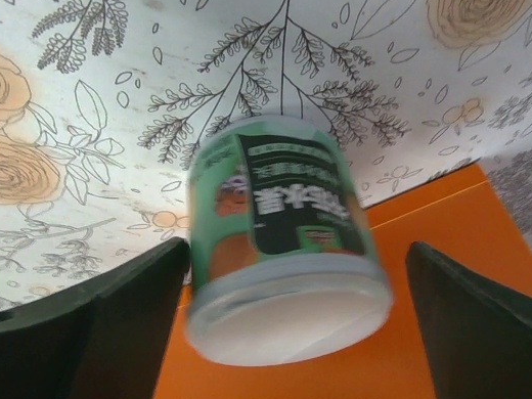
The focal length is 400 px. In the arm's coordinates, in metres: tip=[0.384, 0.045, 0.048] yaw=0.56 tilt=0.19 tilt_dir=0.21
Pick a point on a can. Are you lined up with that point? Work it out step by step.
Can: at (290, 283)
Spot straight below the gripper: (292, 246)
Offset right in the image ≈ -0.005 m
Offset up in the image ≈ 0.030 m (measured parallel to the ground, though from here the point appears below the landing spot)
Image right, in the arm's axes = (cos(yaw), sin(yaw)) = (cos(0.56), sin(0.56)) = (0.847, 0.531)
Image up, in the arm's axes = (-sin(yaw), cos(yaw)) = (-0.531, 0.847)
Move = offset right · image right + offset up · image up = -0.005 · (0.847, 0.531) + 0.030 · (-0.531, 0.847) = (-0.020, 0.023) m
Goal = tip + move = (0.384, 0.045) + (-0.020, 0.023) = (0.364, 0.068) m
Length of the move = √((-0.020)² + 0.023²) = 0.030 m
Lined up (within 0.02 m)? 0.030 ≥ 0.02, so no
